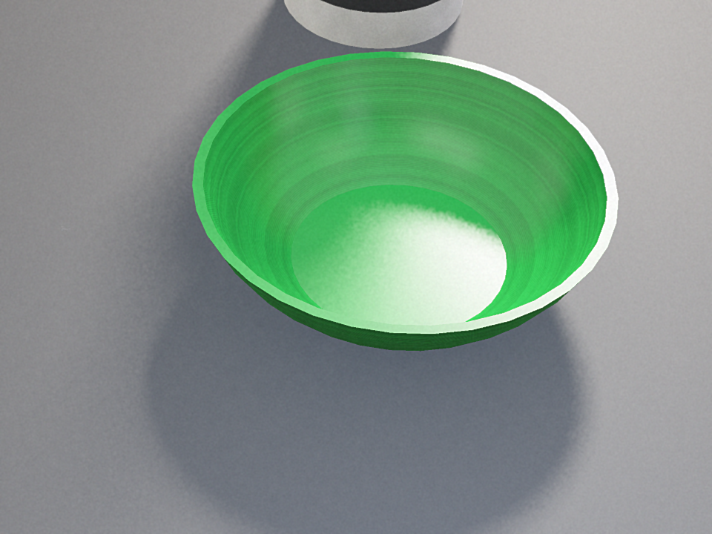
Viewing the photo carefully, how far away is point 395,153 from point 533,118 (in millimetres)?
45

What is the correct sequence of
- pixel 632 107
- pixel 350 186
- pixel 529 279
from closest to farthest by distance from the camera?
pixel 529 279, pixel 350 186, pixel 632 107

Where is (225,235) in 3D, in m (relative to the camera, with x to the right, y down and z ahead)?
(-0.037, -0.009, 0.453)

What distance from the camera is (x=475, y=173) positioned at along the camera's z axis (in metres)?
0.501

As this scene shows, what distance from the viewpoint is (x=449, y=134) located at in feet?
1.656

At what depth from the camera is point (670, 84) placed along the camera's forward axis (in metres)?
0.554

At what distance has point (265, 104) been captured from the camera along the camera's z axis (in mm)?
489

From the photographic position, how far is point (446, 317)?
1.522 feet

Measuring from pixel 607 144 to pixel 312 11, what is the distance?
0.370 feet

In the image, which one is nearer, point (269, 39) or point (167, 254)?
point (167, 254)

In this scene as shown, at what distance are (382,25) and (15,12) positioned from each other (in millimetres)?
129

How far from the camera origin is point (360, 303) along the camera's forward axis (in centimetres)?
46.6

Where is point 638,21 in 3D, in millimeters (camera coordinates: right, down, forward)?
(101, -88, 580)

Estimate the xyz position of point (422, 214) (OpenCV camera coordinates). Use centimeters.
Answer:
(2.0, -1.6, 49.5)

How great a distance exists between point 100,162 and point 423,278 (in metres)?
0.113

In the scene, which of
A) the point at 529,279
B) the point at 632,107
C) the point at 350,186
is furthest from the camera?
the point at 632,107

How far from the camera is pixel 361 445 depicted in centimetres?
43.4

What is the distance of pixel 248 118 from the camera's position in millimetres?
484

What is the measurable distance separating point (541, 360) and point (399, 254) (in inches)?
2.15

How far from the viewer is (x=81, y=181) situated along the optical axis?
0.505 meters

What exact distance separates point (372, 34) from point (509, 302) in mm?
135

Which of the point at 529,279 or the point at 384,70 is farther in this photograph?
the point at 384,70
